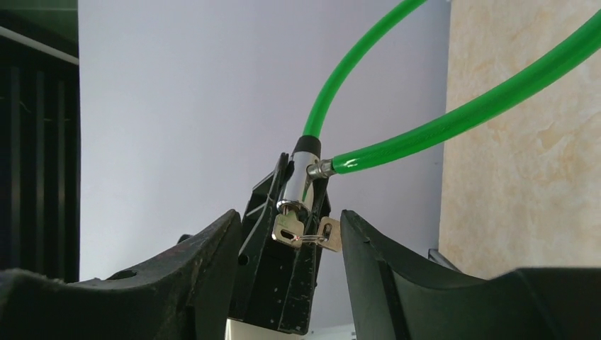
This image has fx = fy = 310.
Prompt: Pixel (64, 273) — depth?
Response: 2061 mm, roughly.

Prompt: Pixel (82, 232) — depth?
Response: 813 mm, roughly.

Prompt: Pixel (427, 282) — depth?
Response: 61 mm, roughly.

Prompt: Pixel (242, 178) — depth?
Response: 768 mm, roughly.

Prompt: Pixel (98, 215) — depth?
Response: 806 mm, roughly.

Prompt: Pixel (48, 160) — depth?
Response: 1991 mm, roughly.

